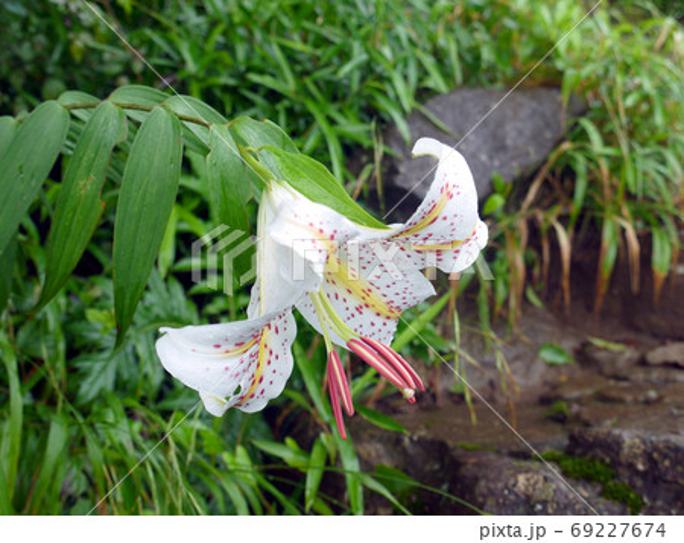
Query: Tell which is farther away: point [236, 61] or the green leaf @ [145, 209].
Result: Point [236, 61]
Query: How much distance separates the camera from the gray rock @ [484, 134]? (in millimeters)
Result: About 1133 mm
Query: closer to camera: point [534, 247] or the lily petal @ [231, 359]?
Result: The lily petal @ [231, 359]
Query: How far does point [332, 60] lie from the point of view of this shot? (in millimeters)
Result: About 1079 mm
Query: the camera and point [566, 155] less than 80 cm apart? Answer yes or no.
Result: No
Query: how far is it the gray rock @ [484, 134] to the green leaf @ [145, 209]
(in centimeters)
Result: About 73.3 cm
